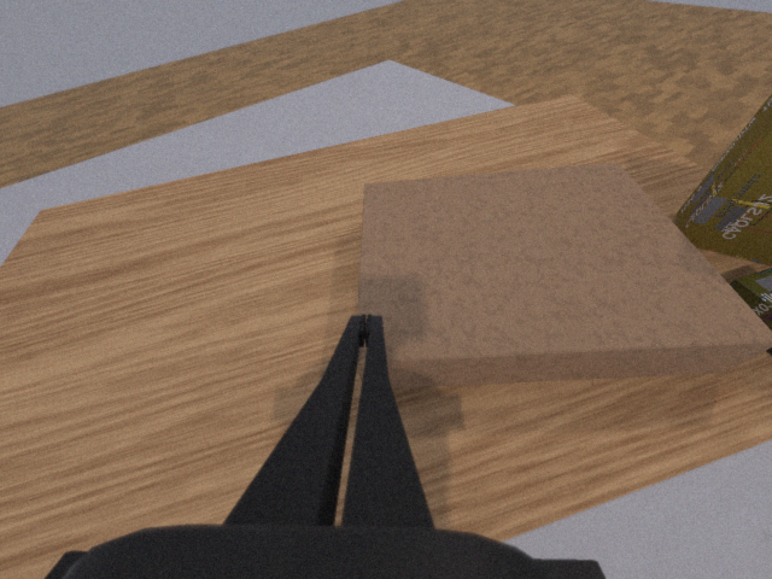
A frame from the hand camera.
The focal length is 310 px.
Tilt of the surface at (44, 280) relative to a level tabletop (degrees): 0
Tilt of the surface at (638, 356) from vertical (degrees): 0
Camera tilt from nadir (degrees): 39
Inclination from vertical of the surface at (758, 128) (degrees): 0
